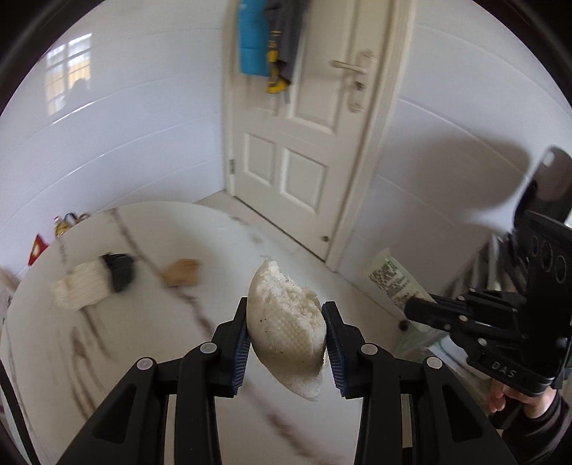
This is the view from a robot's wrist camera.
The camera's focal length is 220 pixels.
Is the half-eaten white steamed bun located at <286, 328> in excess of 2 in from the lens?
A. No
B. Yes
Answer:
B
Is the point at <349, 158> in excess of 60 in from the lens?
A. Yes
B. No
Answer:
B
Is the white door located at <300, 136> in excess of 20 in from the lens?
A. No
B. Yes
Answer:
B
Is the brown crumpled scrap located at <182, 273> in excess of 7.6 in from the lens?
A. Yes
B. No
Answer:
A
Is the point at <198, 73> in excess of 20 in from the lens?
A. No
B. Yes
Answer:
B
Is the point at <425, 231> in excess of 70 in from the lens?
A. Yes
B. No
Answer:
B
